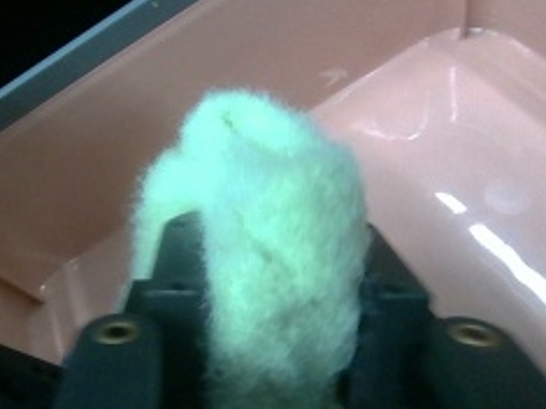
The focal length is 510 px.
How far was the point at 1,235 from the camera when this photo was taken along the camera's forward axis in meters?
0.200

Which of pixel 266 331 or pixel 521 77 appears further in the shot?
pixel 521 77

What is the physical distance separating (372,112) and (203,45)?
8.1 centimetres

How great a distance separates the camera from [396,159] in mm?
215

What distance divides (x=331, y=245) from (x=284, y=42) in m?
0.145

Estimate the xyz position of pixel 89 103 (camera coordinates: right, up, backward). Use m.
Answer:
(-0.069, 0.038, -0.184)

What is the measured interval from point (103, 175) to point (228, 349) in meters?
0.151

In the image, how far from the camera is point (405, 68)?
0.236 meters

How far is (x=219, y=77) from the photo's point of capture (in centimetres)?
20.4

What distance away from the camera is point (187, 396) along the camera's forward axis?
0.076 m

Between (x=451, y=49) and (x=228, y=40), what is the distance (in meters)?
0.102

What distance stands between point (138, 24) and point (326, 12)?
0.247ft

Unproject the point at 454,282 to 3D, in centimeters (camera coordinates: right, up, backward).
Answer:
(6.3, -2.8, -18.4)

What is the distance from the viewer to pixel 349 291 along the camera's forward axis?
0.081m

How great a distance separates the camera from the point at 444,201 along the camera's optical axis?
200 mm

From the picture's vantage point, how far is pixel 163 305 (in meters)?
0.073

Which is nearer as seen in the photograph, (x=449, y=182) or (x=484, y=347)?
(x=484, y=347)

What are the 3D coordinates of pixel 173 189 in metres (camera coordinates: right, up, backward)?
(-0.020, 0.003, -0.098)

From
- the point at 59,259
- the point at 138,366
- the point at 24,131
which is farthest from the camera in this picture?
the point at 59,259

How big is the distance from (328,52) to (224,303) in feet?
0.548

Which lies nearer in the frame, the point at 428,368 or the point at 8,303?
the point at 428,368

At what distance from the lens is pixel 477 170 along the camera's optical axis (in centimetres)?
20.3

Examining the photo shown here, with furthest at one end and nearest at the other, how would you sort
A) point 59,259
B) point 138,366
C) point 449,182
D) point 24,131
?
point 59,259, point 449,182, point 24,131, point 138,366
